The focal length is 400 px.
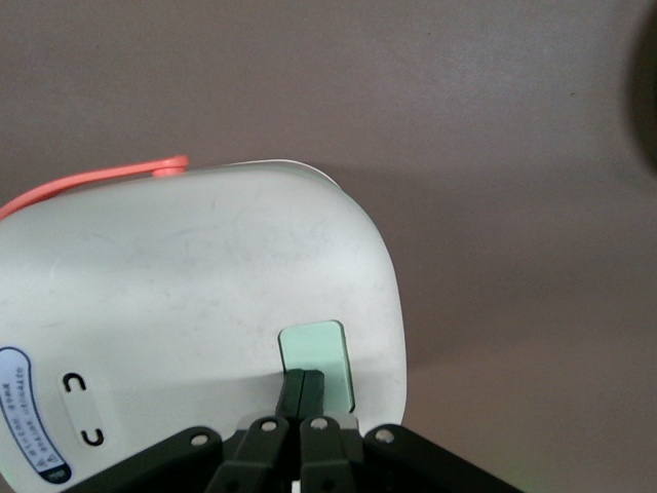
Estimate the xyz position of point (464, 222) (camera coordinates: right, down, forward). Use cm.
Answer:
(10.9, -2.1, 32.9)

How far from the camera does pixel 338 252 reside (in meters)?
0.14

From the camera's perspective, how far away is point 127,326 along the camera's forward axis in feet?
0.47

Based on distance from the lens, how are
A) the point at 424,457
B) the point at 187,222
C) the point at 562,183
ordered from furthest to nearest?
1. the point at 562,183
2. the point at 187,222
3. the point at 424,457

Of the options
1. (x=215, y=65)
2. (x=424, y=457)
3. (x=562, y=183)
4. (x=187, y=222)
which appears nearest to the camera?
(x=424, y=457)

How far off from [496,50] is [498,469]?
1.285 feet

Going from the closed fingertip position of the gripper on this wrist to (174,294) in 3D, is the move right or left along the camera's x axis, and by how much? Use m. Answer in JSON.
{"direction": "left", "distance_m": 0.047}

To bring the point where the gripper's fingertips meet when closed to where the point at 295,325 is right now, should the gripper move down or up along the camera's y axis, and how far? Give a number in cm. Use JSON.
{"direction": "up", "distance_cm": 2.4}

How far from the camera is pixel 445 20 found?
0.947ft

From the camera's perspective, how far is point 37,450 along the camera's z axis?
0.16 meters

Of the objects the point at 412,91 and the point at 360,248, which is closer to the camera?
the point at 360,248

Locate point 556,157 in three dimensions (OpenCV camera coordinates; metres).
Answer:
(0.182, -0.073, 0.319)

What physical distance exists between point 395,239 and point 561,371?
0.21m

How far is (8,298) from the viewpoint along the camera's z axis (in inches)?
5.47

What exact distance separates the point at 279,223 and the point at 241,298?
0.03 m

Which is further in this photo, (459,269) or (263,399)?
(459,269)

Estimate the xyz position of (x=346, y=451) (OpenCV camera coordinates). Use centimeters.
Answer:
(0.3, 5.0, 9.7)

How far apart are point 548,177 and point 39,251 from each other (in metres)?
0.34

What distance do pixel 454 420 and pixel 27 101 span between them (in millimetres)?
448

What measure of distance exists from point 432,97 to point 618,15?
0.15 metres

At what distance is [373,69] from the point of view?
295 mm

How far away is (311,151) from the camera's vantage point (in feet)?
1.01

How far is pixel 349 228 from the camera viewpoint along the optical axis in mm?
147

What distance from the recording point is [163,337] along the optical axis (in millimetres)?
145

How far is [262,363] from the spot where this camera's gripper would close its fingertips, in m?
0.02

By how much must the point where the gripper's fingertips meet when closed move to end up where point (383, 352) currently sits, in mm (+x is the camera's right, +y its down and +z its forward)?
(30, -11, 4)

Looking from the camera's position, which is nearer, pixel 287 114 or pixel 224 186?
pixel 224 186
